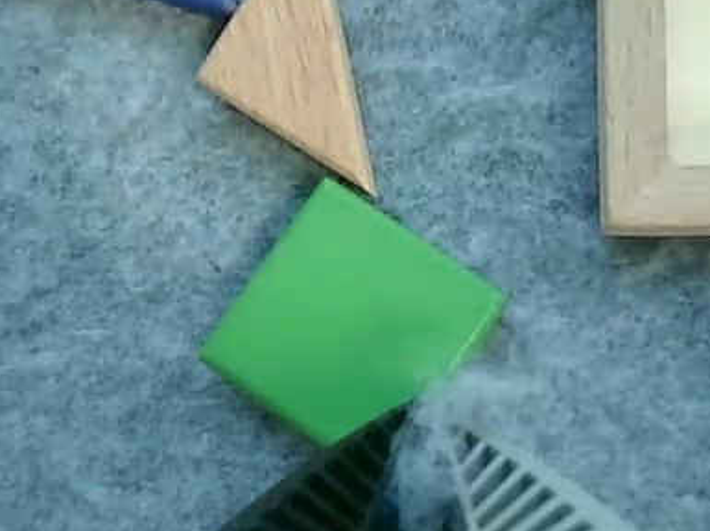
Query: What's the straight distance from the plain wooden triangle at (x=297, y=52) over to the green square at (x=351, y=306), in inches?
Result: Looks like 1.7 in.
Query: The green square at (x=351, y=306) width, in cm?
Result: 3.3 cm, roughly.
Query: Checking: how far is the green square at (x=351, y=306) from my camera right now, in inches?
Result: Looks like 5.1 in.
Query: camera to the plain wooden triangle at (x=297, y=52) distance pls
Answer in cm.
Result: 13.4 cm from the camera.
